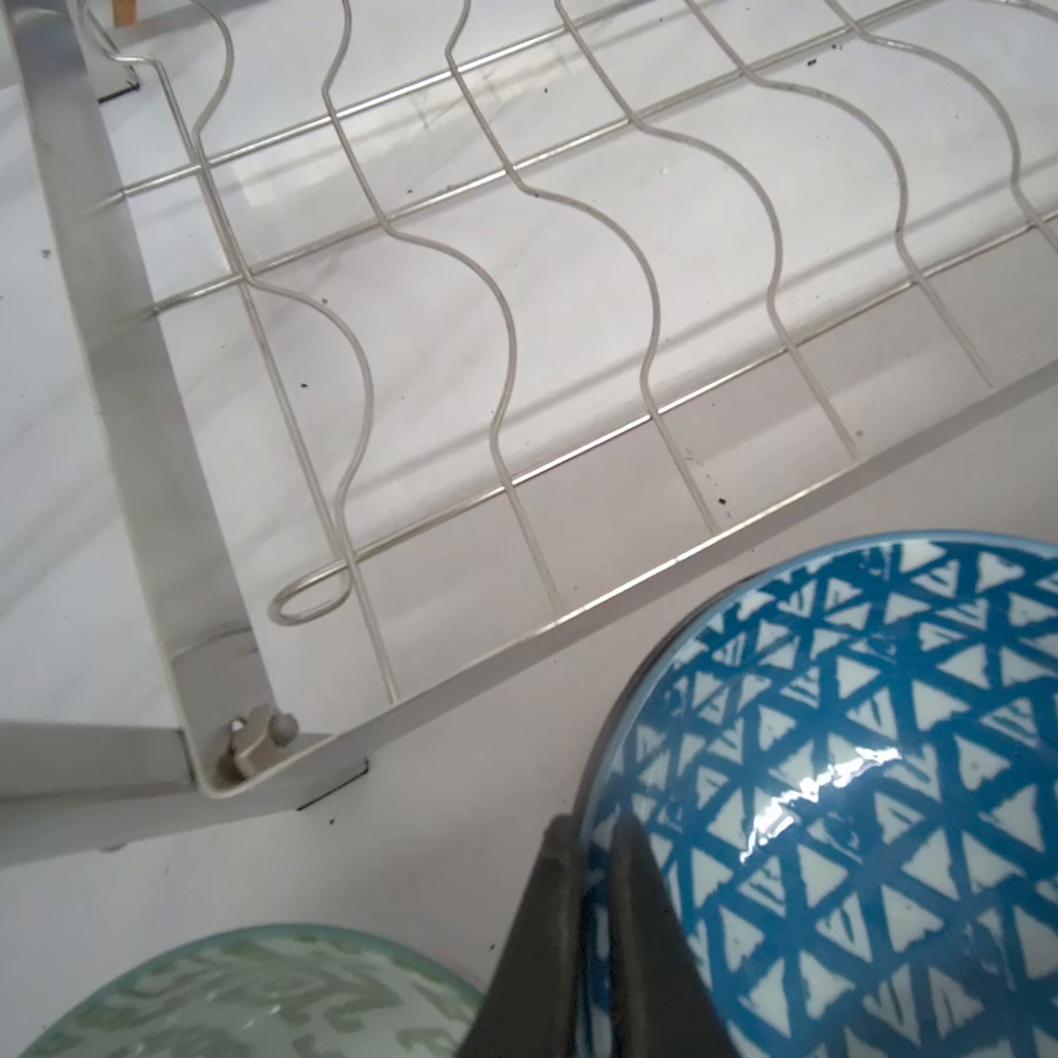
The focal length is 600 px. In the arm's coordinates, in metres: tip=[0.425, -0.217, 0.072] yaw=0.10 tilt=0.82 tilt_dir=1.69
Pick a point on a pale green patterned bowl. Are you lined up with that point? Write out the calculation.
Pale green patterned bowl: pixel (268, 989)
Spot straight below the gripper: (598, 816)
Offset right in the picture ≈ -0.067 m
Offset up in the picture ≈ -0.027 m
Picture right, in the arm's axes = (cos(yaw), sin(yaw)) = (cos(0.10), sin(0.10)) = (0.995, 0.100)
Picture up, in the arm's axes = (-sin(yaw), cos(yaw)) = (-0.100, 0.995)
Move = offset right × picture right + offset up × picture up = -0.067 × (0.995, 0.100) + (-0.027) × (-0.100, 0.995) = (-0.064, -0.034) m
New position = tip + move = (0.425, -0.217) + (-0.064, -0.034) = (0.361, -0.251) m
Length of the move = √((-0.064)² + (-0.034)²) = 0.072 m
Lined up (within 0.02 m)? 0.072 ≥ 0.02, so no
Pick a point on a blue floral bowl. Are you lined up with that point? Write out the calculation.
Blue floral bowl: pixel (1015, 817)
Spot straight below the gripper: (598, 816)
Offset right in the picture ≈ 0.083 m
Offset up in the picture ≈ 0.002 m
Picture right, in the arm's axes = (cos(yaw), sin(yaw)) = (cos(0.10), sin(0.10)) = (0.995, 0.100)
Picture up, in the arm's axes = (-sin(yaw), cos(yaw)) = (-0.100, 0.995)
Move = offset right × picture right + offset up × picture up = 0.083 × (0.995, 0.100) + 0.002 × (-0.100, 0.995) = (0.082, 0.010) m
New position = tip + move = (0.425, -0.217) + (0.082, 0.010) = (0.507, -0.207) m
Length of the move = √(0.082² + 0.010²) = 0.083 m
Lined up (within 0.02 m)? 0.083 ≥ 0.02, so no
